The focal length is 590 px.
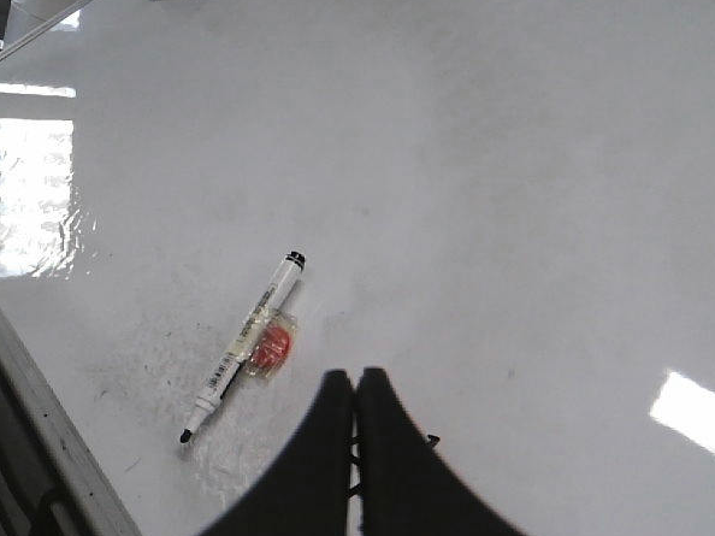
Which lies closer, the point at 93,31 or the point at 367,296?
the point at 367,296

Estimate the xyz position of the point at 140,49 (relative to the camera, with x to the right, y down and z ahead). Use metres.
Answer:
(-0.257, -0.257, 0.694)

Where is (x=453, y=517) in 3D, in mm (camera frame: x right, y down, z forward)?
(12, 30, 73)

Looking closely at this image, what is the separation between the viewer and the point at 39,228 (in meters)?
0.548

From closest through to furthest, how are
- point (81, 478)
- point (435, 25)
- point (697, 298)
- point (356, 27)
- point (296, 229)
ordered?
point (697, 298) → point (81, 478) → point (296, 229) → point (435, 25) → point (356, 27)

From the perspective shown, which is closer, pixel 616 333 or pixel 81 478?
pixel 616 333

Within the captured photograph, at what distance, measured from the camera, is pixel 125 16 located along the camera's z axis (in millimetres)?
758

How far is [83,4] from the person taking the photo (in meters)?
0.818

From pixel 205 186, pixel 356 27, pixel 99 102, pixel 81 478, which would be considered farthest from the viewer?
pixel 99 102

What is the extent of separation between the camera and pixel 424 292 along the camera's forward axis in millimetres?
387

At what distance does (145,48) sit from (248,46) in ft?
0.484

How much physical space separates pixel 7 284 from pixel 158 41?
13.40 inches

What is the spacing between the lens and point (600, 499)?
291mm

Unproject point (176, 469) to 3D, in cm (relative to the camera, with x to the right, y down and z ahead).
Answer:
(-11.0, 12.2, 36.6)

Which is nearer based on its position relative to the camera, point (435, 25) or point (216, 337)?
point (216, 337)

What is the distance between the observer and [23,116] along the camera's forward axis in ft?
2.238

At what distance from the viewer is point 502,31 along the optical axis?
0.516 metres

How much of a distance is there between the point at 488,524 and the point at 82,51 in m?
0.813

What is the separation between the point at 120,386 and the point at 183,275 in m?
0.093

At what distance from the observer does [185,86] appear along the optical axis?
2.026 feet

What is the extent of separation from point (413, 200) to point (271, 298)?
0.127 meters

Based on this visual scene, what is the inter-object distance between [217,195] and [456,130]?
0.680 ft

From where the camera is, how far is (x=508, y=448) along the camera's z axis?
317 millimetres
